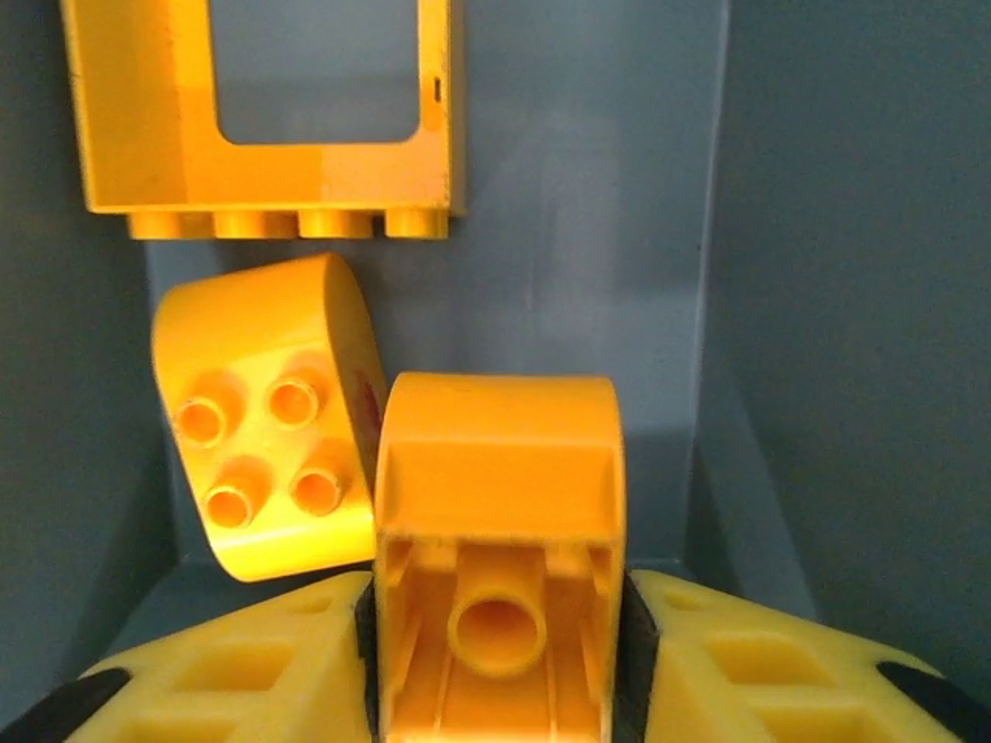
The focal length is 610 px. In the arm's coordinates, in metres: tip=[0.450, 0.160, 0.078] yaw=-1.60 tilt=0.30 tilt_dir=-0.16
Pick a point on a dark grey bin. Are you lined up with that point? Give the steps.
Dark grey bin: at (836, 310)
Spot straight below the gripper: (498, 603)
Gap right in the image ~ 0.054 m
Gap up in the image ~ 0.044 m
Image right, in the arm's axes = (cos(yaw), sin(yaw)) = (cos(-1.60), sin(-1.60)) = (-0.029, -1.000)
Image up, in the arm's axes = (-sin(yaw), cos(yaw)) = (1.000, -0.029)
Move = gap right * image right + gap up * image up = 0.054 * (-0.029, -1.000) + 0.044 * (1.000, -0.029) = (0.042, -0.055) m
Goal = tip + move = (0.450, 0.160) + (0.042, -0.055) = (0.492, 0.105) m
Length of the move = sqrt(0.042**2 + (-0.055)**2) = 0.069 m
Lined up (within 0.02 m)? 0.069 >= 0.02, so no
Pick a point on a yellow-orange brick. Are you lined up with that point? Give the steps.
Yellow-orange brick: at (499, 513)
Spot straight below the gripper: (498, 603)
Gap right in the image ~ 0.000 m
Gap up in the image ~ 0.019 m
Image right, in the arm's axes = (cos(yaw), sin(yaw)) = (cos(-1.60), sin(-1.60)) = (-0.029, -1.000)
Image up, in the arm's axes = (-sin(yaw), cos(yaw)) = (1.000, -0.029)
Move = gap right * image right + gap up * image up = 0.000 * (-0.029, -1.000) + 0.019 * (1.000, -0.029) = (0.019, -0.001) m
Goal = tip + move = (0.450, 0.160) + (0.019, -0.001) = (0.469, 0.159) m
Length of the move = sqrt(0.019**2 + (-0.001)**2) = 0.019 m
Lined up (within 0.02 m)? 0.019 < 0.02, so yes
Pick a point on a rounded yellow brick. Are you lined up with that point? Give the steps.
Rounded yellow brick: at (264, 418)
Spot straight below the gripper: (498, 603)
Gap right in the image ~ -0.040 m
Gap up in the image ~ 0.026 m
Image right, in the arm's axes = (cos(yaw), sin(yaw)) = (cos(-1.60), sin(-1.60)) = (-0.029, -1.000)
Image up, in the arm's axes = (-sin(yaw), cos(yaw)) = (1.000, -0.029)
Move = gap right * image right + gap up * image up = -0.040 * (-0.029, -1.000) + 0.026 * (1.000, -0.029) = (0.027, 0.039) m
Goal = tip + move = (0.450, 0.160) + (0.027, 0.039) = (0.477, 0.199) m
Length of the move = sqrt(0.027**2 + 0.039**2) = 0.047 m
Lined up (within 0.02 m)? 0.047 >= 0.02, so no
